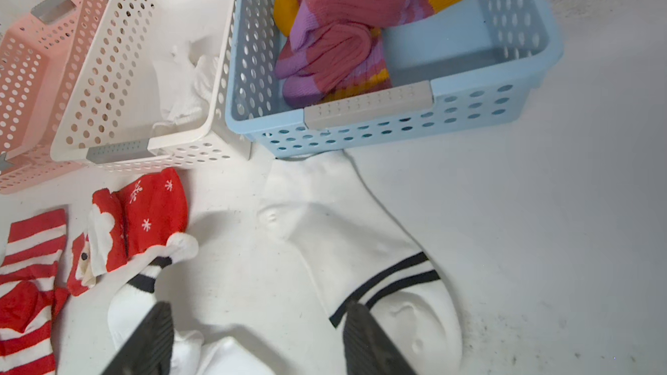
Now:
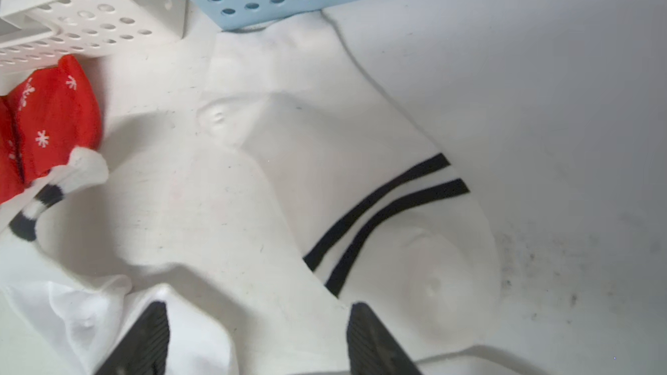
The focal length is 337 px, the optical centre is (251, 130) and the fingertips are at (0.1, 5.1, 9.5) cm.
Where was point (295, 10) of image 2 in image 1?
[325, 149]
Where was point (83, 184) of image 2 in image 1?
[183, 257]
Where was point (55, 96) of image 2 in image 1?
[157, 194]
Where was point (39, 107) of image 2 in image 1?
[145, 201]
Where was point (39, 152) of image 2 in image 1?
[142, 234]
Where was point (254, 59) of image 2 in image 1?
[297, 179]
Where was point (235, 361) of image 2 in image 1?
out of view
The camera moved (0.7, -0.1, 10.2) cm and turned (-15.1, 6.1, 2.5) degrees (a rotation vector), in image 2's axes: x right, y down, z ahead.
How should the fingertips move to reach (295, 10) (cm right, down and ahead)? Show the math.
Match in image 1: (325, 149)
Lens distortion: small, but non-square pixels can throw off triangulation
Estimated depth: about 19.3 cm
Right of the camera: about 2.5 cm
Down from the camera: about -6.4 cm
From the fingertips = (right, down, depth) - fingertips = (2.5, -6.4, 19.3) - (0.1, 5.1, 9.5) = (2.4, -11.5, 9.8) cm
Between the fingers? no
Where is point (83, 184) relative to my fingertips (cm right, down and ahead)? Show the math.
Match in image 1: (183, 257)
Lens distortion: small
Corrected for the turn = (183, 257) rotated by (15.1, -6.1, -2.5) degrees = (154, 168)
Parallax in x = 154 - 83 = 71 px
Pixels from centre = 154 - 251 = -97 px
Depth = (focal length * move right - pixels from centre * move ahead) / parallax = (337 * 0.7 - (-97) * 10.2) / 71 = (235.9 - (-989.4)) / 71 = 1225.3 / 71 = 17.3 cm
Right of the camera: about -8.8 cm
Down from the camera: about 2.6 cm
From the fingertips = (right, down, depth) - fingertips = (-8.8, 2.6, 17.3) - (0.1, 5.1, 9.5) = (-8.9, -2.5, 7.8) cm
Between the fingers? no
